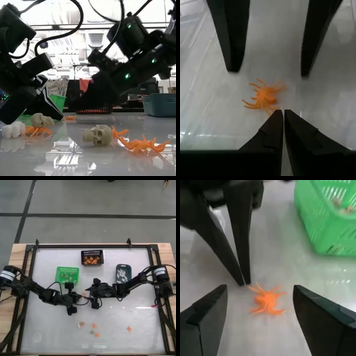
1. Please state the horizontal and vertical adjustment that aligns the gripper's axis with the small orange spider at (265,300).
It needs 4 mm right and 18 mm down.
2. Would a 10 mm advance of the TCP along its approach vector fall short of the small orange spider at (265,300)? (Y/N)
Y.
